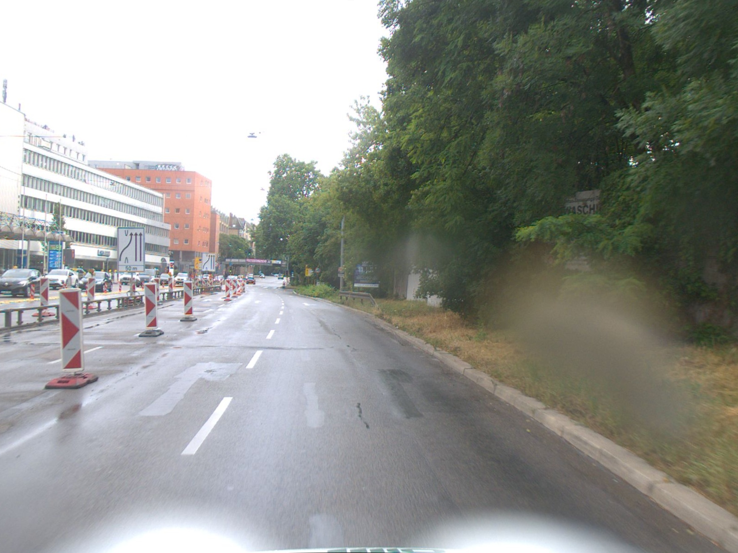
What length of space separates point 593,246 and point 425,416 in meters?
5.58

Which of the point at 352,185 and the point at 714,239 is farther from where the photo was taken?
the point at 352,185

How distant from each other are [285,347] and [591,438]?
9996mm

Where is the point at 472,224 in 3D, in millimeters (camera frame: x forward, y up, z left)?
(17572, 1165, -2435)

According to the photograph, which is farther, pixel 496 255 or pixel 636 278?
pixel 496 255

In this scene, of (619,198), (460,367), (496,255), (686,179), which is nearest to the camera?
(686,179)

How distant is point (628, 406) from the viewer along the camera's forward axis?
7.44 m

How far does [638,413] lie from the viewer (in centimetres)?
719

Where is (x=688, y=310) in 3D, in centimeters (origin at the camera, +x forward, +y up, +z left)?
(1253, -54, -530)

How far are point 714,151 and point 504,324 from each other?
33.6 ft

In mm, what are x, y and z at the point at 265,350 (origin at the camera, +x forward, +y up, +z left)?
(15341, -1446, 2128)

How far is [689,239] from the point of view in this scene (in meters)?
12.2

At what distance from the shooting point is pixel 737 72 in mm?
8733

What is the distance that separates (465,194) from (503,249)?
6.75 feet

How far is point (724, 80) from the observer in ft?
30.4

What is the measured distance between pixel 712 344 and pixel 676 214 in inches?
109

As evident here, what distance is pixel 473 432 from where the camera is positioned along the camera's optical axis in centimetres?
752

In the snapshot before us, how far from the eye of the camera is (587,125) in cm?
1526

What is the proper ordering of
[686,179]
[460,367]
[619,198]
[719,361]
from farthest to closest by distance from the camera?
[619,198], [460,367], [686,179], [719,361]

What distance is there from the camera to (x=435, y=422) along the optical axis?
8.02 metres

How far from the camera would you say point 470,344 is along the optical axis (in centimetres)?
1533

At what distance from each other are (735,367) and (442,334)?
998 centimetres

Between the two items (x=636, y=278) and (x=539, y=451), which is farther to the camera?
(x=636, y=278)
